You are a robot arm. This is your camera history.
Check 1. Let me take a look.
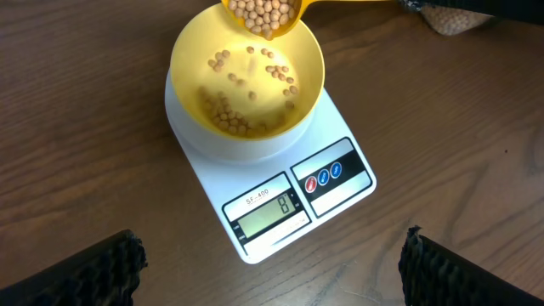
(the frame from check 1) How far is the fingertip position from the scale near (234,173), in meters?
Approximately 0.163 m.
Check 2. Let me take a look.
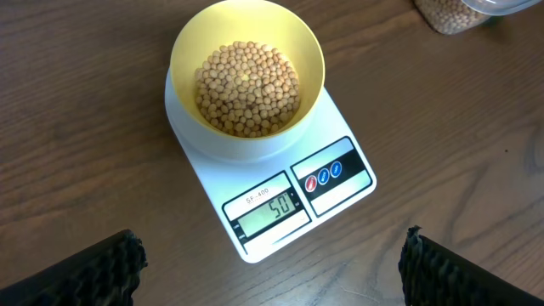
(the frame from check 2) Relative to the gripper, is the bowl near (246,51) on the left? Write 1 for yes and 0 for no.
1
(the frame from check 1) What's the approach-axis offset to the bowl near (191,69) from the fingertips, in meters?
0.168 m in the pointing direction.
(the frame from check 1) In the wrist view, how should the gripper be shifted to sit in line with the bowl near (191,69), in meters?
Needs 0.069 m left and 0.034 m up to point at the bowl near (191,69).
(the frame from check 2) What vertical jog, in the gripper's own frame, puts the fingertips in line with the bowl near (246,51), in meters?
Looks like 0.045 m up.
